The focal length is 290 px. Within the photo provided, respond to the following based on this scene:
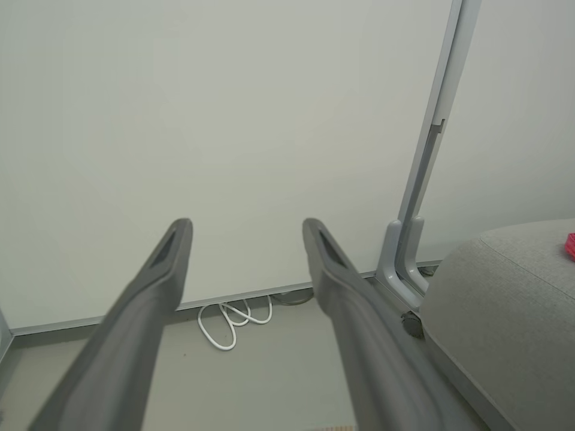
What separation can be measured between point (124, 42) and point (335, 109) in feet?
1.286

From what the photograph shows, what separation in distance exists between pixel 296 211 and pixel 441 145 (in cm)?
39.8

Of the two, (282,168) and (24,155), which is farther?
(282,168)

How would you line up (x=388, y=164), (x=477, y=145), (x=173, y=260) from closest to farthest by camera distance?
(x=173, y=260), (x=388, y=164), (x=477, y=145)

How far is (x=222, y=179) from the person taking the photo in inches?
22.58

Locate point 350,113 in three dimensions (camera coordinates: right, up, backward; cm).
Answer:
(12.8, 21.1, -61.4)

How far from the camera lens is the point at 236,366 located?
0.633 metres

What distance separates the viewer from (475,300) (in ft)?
1.712

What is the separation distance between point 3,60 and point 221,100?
33.0 centimetres

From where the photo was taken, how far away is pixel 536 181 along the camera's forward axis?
95.1 cm

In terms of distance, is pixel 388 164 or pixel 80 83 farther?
pixel 388 164

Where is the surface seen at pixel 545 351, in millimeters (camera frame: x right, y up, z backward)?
(347, -184, -421)

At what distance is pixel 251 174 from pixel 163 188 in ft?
0.572

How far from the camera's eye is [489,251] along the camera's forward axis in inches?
21.00

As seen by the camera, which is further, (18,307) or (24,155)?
(18,307)

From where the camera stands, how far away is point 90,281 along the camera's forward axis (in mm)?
564

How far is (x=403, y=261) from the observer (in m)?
0.879

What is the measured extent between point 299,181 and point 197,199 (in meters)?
0.221

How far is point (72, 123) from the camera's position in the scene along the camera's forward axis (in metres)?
0.435

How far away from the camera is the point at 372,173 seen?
0.704 meters

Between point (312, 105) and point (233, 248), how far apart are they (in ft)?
1.127

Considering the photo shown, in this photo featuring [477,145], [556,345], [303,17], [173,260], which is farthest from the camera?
[477,145]

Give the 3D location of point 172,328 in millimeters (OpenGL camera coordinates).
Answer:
(-282, -278, -699)
